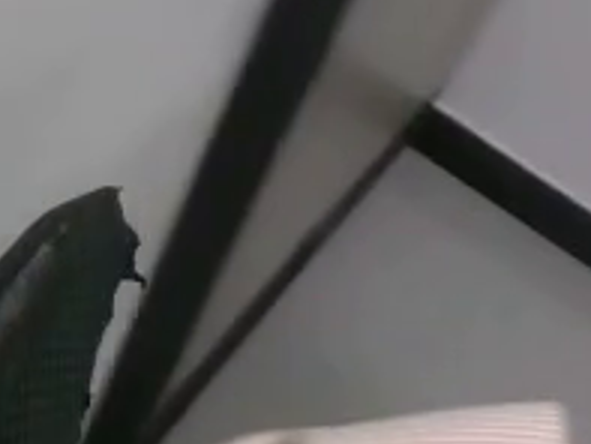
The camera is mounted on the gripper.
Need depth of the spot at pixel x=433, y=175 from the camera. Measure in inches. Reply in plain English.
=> The spot at pixel x=433, y=175 is at a depth of 38.0 in.
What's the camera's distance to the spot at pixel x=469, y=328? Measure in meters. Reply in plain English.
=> Looking through the camera, the spot at pixel x=469, y=328 is about 0.864 m away.
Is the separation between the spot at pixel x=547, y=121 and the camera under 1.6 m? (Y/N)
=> Y.
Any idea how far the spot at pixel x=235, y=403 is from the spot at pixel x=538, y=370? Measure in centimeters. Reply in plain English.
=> The real-world distance between the spot at pixel x=235, y=403 and the spot at pixel x=538, y=370 is approximately 28.6 cm.
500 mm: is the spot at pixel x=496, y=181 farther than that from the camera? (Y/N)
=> Y.
